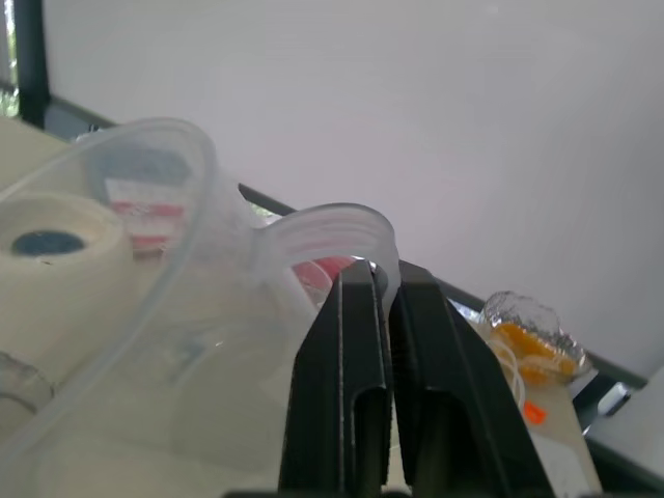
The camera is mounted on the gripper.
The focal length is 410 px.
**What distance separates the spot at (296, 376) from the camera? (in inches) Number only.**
2.5

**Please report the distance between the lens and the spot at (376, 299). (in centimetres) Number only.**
7.4

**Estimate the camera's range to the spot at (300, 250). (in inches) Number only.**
3.8

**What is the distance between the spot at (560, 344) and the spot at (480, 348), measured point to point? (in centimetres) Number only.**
63.9

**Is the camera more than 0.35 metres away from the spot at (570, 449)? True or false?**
True.

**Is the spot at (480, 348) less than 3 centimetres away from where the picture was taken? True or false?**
False.

